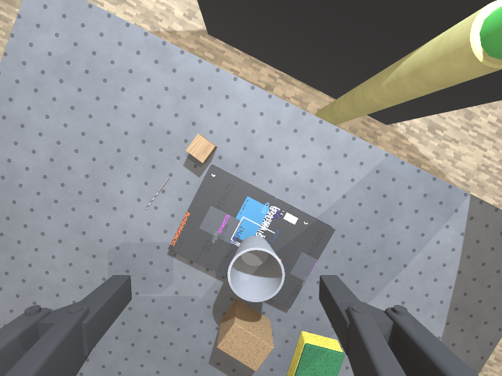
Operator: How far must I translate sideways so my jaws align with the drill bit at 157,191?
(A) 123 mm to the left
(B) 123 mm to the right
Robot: (A) 123 mm to the left
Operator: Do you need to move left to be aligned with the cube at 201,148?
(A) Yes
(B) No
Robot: (A) Yes
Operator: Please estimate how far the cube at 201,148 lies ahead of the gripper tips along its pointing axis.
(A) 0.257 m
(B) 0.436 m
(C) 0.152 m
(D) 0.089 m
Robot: (A) 0.257 m
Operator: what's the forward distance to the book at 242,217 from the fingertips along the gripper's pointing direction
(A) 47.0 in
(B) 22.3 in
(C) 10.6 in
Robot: (C) 10.6 in
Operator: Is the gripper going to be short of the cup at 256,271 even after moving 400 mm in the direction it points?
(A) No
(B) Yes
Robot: (A) No
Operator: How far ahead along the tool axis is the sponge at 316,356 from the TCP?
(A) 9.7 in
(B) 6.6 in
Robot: (A) 9.7 in
